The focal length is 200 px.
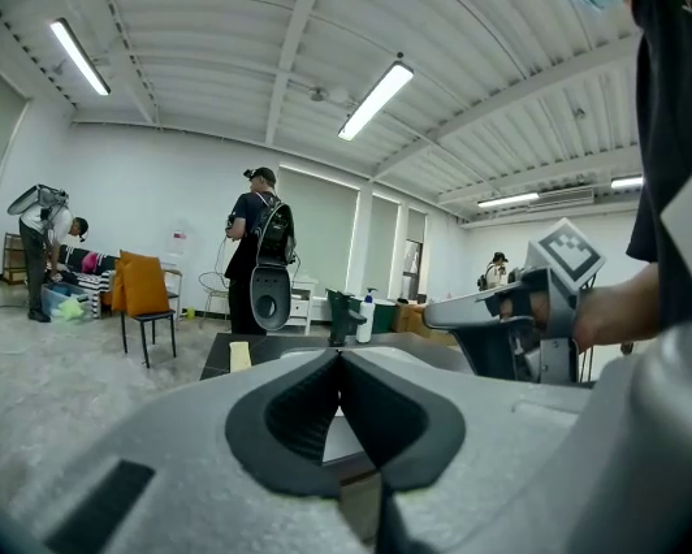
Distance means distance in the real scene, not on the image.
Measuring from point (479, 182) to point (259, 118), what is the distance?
155.72 inches

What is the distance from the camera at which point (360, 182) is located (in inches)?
139.43

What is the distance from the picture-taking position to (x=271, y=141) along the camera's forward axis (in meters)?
2.394

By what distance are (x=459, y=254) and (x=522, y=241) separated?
158.4cm

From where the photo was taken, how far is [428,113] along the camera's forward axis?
176.7cm

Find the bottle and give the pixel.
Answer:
(367,312)

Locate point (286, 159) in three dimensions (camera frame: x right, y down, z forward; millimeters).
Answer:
(-1004, -1987, 2886)

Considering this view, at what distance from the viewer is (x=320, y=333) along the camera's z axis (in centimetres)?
287.8

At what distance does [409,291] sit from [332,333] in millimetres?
4092

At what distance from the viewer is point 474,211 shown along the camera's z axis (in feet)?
14.449

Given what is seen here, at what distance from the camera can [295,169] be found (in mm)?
2988

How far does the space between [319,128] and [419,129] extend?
4.587 ft

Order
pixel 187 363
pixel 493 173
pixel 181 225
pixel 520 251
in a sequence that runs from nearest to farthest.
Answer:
pixel 187 363, pixel 181 225, pixel 493 173, pixel 520 251

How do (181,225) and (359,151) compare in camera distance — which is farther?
(359,151)

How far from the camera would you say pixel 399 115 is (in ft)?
6.201

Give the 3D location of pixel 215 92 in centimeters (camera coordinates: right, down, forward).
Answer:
(-163.8, -226.0, 152.9)

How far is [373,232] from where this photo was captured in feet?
12.568

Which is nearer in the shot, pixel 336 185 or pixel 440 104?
pixel 440 104
